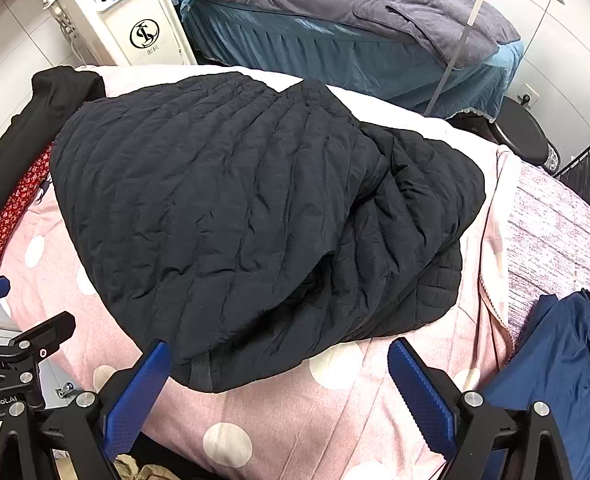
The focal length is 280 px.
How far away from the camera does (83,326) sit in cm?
33.7

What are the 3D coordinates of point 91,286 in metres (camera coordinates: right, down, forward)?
(-0.326, 0.068, 0.359)

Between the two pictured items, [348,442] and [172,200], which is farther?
[348,442]

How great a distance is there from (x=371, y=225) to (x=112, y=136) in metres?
0.21

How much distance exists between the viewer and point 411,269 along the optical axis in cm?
17.7

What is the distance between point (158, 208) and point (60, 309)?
397mm

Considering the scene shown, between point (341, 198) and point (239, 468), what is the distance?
0.36m

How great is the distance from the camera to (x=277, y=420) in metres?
0.30

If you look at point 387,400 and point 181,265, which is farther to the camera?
point 387,400

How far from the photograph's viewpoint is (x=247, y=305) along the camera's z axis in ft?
0.47

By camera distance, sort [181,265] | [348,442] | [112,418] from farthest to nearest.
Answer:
[348,442], [181,265], [112,418]

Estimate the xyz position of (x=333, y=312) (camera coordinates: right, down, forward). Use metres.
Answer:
(0.025, 0.046, 0.174)

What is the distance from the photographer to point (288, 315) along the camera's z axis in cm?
16.8

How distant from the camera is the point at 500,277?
1.083 ft

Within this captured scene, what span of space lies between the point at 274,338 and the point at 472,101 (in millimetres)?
945

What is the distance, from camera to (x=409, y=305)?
1.011ft

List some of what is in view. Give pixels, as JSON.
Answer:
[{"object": "black quilted jacket", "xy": [233, 203]}, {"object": "navy garment", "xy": [570, 376]}]

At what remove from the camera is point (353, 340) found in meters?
0.33
